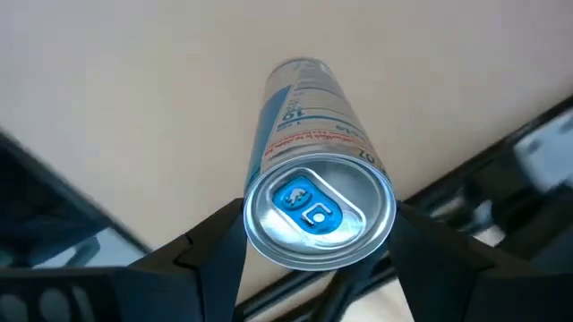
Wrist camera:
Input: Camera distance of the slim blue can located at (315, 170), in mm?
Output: ~91 mm.
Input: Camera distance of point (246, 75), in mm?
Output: ~251 mm.
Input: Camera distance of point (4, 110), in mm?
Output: ~274 mm.
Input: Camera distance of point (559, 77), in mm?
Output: ~239 mm.
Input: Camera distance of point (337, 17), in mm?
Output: ~228 mm.
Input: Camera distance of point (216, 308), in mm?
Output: ~73 mm.
